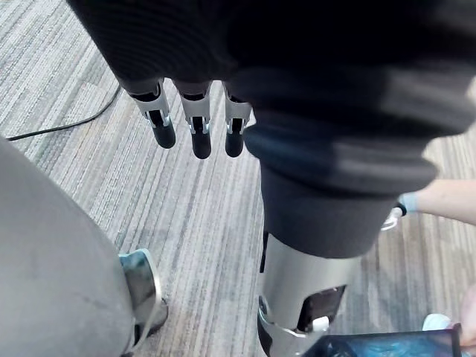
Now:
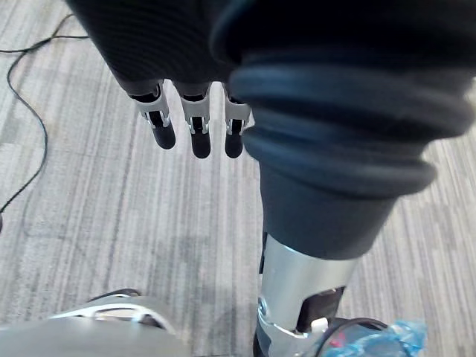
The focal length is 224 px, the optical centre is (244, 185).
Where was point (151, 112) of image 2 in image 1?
on the gripper
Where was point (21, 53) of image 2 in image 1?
out of view
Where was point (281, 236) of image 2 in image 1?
on the gripper
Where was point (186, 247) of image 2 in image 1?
hidden
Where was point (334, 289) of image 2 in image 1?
on the gripper
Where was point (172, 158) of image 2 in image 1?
hidden
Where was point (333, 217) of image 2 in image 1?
on the gripper
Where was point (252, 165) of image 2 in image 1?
hidden
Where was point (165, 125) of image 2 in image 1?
on the gripper
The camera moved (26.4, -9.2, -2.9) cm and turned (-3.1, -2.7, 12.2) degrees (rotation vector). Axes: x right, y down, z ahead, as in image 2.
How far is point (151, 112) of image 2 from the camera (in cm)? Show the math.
Same point in image 1: it moves with the camera, so can't triangulate
Depth ≈ 15.1 cm
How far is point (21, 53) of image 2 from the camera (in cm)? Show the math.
Same point in image 1: out of view, so can't triangulate
Depth ≈ 54.8 cm
